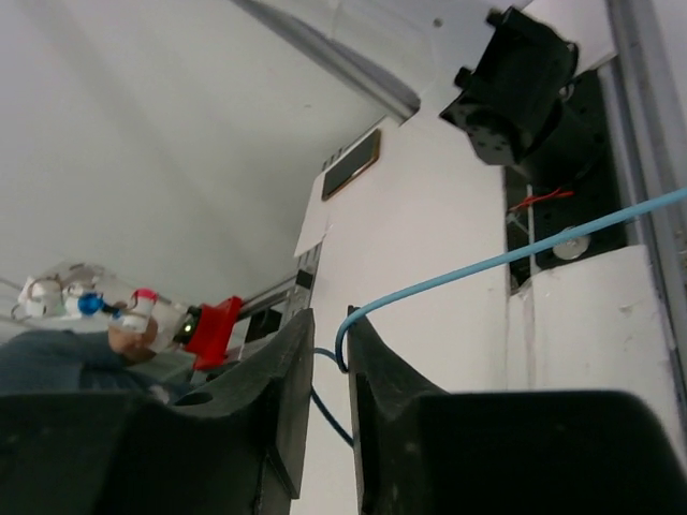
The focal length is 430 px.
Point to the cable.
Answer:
(514, 255)

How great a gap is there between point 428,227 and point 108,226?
1.016m

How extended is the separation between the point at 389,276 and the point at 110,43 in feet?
2.183

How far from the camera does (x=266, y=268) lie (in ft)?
4.403

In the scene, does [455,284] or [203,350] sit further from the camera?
[203,350]

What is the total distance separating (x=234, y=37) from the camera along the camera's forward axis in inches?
28.12

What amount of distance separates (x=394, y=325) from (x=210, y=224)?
2.720ft

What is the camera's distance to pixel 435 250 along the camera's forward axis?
0.488 m

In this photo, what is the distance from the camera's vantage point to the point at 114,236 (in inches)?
47.87

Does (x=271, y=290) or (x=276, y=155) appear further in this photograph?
(x=276, y=155)

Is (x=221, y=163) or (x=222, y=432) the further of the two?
(x=221, y=163)

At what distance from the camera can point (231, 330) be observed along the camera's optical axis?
853mm

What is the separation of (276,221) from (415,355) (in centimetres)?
77.7

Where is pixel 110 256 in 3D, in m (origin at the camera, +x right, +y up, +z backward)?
(-0.733, 0.011, -1.311)

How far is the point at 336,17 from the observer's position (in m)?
0.283

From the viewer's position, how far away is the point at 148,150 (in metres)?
0.962

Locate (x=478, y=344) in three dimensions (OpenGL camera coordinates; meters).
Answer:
(0.119, -0.076, -0.379)

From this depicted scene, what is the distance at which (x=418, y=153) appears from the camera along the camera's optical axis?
2.000 ft
